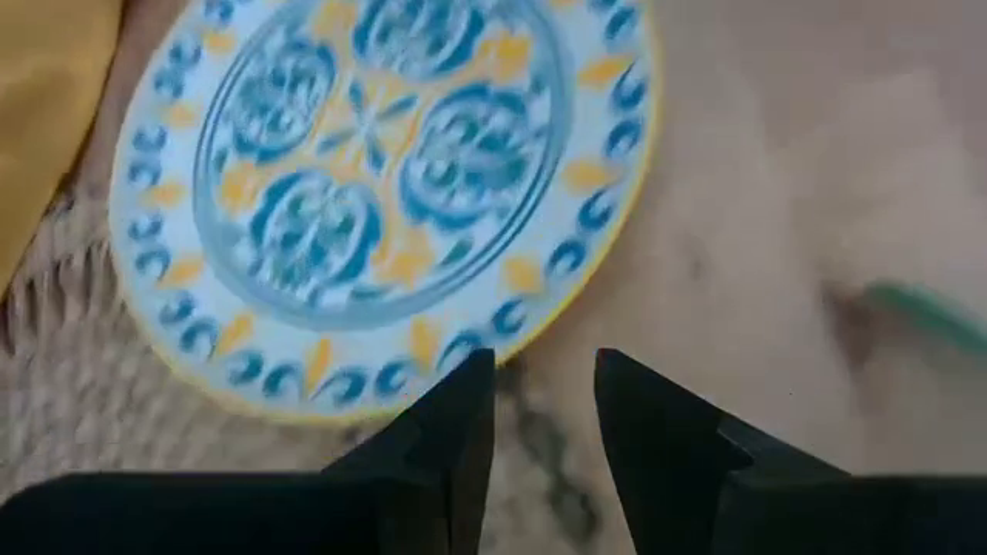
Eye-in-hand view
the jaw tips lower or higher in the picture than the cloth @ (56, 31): lower
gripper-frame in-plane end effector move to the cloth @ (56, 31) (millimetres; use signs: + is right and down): -226, -84
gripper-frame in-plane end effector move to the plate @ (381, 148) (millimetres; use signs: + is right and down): -52, -37
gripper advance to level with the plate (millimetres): 91
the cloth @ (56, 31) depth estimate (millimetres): 244
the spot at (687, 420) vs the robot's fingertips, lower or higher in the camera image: lower
